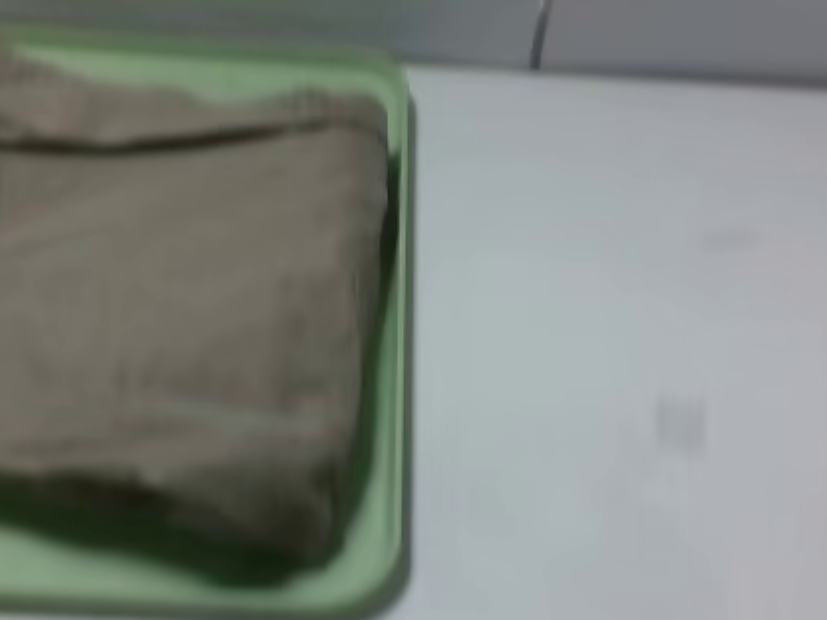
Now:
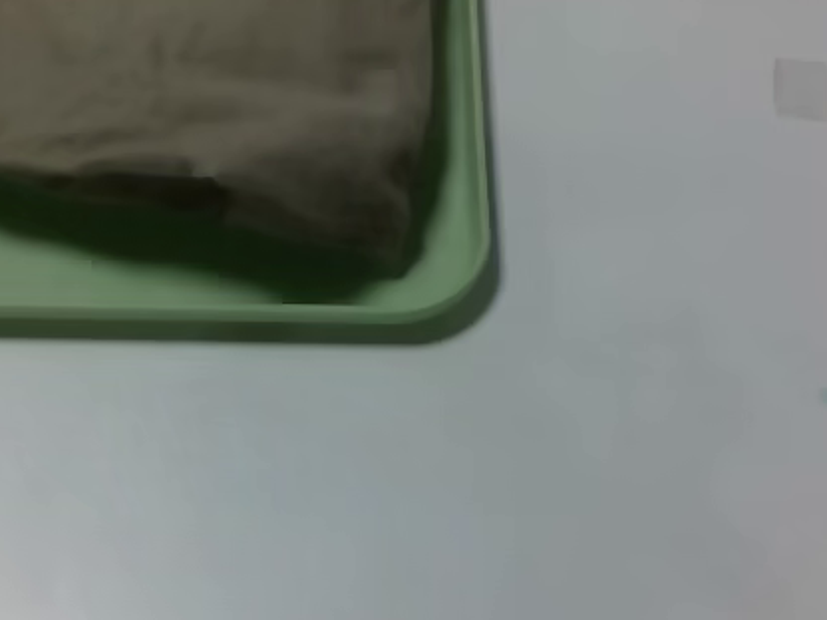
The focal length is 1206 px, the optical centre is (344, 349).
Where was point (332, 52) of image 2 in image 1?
[271, 380]
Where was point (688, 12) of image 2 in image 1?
[585, 352]
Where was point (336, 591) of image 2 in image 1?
out of view
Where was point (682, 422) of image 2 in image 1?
out of view
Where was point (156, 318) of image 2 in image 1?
[100, 605]
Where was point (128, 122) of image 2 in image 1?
[90, 434]
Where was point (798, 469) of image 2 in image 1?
out of view
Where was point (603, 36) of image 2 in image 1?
[511, 369]
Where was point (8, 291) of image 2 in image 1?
out of view
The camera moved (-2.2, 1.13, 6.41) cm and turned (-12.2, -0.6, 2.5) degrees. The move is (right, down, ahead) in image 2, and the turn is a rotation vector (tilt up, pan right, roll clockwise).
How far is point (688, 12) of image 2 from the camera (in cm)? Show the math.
In image 1: (585, 352)
Lens distortion: small
Corrected for the turn = (585, 352) rotated by (12.2, 0.6, -2.5) degrees = (598, 80)
Shift in x = 598 - 688 = -90 px
Pixels from centre = 598 - 344 = 254 px
Depth = (focal length × move right - pixels from centre × move ahead) / shift = (1206 × (-2.2) - 254 × 6.41) / (-90) = (-2653.2 - 1628.14) / (-90) = -4281.34 / (-90) = 47.6 cm
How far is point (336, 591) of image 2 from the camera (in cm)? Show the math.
In image 1: out of view, so can't triangulate
Depth ≈ 36.1 cm
